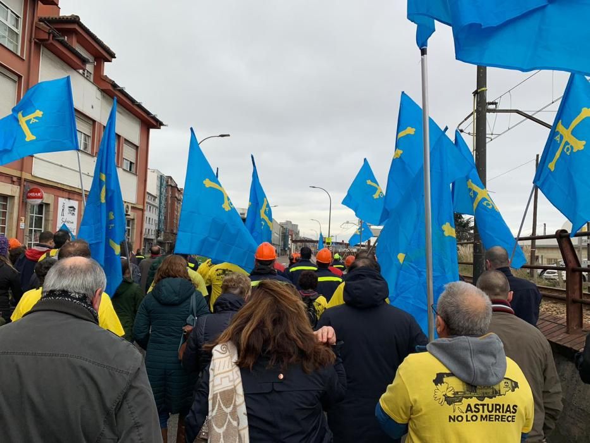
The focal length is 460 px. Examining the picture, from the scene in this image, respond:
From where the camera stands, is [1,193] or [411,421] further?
[1,193]

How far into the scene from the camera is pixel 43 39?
55.4 feet

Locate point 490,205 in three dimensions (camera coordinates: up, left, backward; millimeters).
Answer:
(225, -2722, -6355)

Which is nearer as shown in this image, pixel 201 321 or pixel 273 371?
pixel 273 371

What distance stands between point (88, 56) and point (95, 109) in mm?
2544

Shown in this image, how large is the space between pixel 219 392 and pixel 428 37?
11.4ft

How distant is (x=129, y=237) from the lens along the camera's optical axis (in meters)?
25.2

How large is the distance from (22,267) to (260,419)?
5.62 m

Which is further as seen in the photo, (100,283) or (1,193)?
(1,193)

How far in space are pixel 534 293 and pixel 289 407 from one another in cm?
299

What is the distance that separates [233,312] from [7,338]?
1870 millimetres

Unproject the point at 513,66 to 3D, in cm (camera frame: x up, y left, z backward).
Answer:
(102, -143, -298)

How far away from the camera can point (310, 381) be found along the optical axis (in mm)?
2318

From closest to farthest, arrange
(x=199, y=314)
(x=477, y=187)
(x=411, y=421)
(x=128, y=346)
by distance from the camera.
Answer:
1. (x=128, y=346)
2. (x=411, y=421)
3. (x=199, y=314)
4. (x=477, y=187)

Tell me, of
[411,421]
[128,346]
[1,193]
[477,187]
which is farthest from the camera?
[1,193]

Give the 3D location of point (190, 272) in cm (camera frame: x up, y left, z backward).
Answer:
(-63, 131, -569)

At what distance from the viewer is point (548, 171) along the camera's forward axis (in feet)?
15.7

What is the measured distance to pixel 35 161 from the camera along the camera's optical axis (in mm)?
17234

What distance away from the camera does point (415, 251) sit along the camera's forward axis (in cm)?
433

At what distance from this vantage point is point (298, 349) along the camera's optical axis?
234 centimetres

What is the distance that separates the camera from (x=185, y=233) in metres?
5.89

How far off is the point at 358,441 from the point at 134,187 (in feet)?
81.8

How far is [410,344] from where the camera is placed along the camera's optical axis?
3.27m
